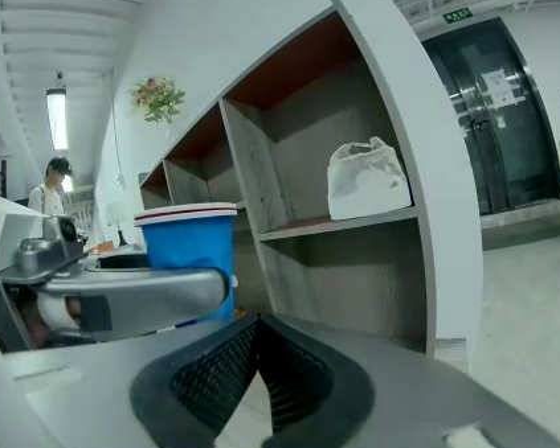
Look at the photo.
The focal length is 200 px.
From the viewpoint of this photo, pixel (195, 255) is 0.112 meters away.
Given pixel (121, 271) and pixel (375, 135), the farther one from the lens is pixel (375, 135).
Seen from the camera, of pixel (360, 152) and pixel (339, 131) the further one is pixel (339, 131).
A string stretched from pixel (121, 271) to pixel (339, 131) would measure 0.390 meters.
